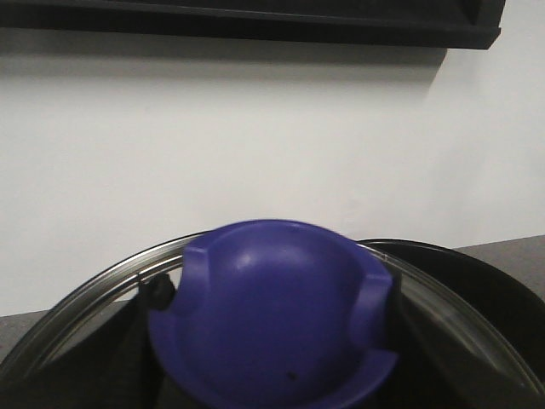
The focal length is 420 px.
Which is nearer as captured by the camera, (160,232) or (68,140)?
(68,140)

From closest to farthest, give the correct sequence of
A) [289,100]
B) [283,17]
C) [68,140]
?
[283,17]
[68,140]
[289,100]

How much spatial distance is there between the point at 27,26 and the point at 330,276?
317mm

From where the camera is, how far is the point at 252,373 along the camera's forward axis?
3.78 inches

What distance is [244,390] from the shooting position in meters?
0.09

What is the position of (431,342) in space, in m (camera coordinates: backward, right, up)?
(-0.091, 0.034, -0.033)

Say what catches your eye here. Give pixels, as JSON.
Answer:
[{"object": "glass lid", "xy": [443, 298]}]

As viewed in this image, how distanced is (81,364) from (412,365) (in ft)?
0.24

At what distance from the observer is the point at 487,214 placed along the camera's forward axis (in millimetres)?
664

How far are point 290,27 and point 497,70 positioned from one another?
33.2 centimetres

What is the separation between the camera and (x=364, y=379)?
0.09 metres

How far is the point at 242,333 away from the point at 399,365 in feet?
0.13

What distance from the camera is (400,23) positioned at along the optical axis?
425mm

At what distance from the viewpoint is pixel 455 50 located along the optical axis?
0.53 metres

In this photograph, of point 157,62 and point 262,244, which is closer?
point 262,244

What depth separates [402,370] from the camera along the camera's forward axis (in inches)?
4.13

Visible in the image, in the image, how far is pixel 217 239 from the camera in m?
0.11

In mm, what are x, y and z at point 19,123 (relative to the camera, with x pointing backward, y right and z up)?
(-398, -238, 60)
